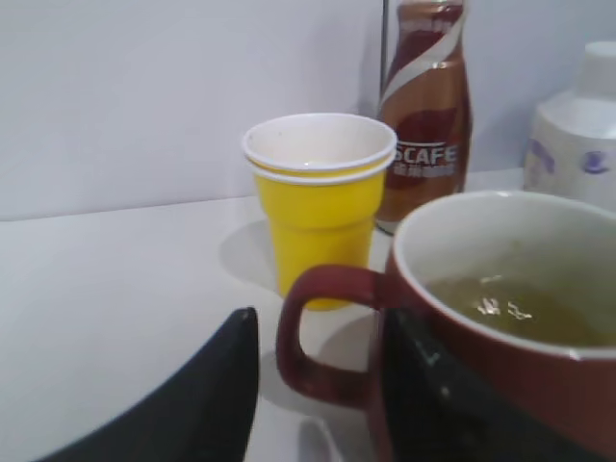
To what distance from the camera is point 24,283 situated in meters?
0.268

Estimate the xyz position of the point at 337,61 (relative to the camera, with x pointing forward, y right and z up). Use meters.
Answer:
(0.319, 0.020, 0.104)

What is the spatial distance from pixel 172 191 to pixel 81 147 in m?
0.065

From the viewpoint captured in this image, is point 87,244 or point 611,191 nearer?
point 611,191

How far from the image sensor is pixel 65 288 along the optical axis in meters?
0.263

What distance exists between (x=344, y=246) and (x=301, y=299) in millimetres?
70

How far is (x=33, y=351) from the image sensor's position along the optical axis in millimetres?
220

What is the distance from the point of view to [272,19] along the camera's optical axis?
11.77 inches

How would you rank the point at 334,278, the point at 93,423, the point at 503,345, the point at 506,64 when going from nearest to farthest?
the point at 503,345
the point at 334,278
the point at 93,423
the point at 506,64

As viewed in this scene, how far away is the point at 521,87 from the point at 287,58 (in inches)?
6.91

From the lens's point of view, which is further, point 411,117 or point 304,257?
point 411,117

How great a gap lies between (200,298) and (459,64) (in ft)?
0.607

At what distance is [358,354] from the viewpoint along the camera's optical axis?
0.211m

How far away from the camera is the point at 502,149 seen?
376 millimetres

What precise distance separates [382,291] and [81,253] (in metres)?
0.222

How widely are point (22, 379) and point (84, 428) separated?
0.045m

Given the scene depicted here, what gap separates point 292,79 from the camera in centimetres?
32.0

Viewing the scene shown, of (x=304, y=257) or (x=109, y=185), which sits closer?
(x=304, y=257)

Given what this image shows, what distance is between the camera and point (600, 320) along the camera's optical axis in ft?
0.477

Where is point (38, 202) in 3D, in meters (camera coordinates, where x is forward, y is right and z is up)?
(0.332, -0.187, 0.009)

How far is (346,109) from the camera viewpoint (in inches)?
13.32

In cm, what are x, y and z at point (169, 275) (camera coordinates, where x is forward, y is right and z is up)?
(26.9, -7.8, -3.4)

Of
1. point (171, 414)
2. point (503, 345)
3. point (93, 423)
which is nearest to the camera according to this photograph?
point (171, 414)
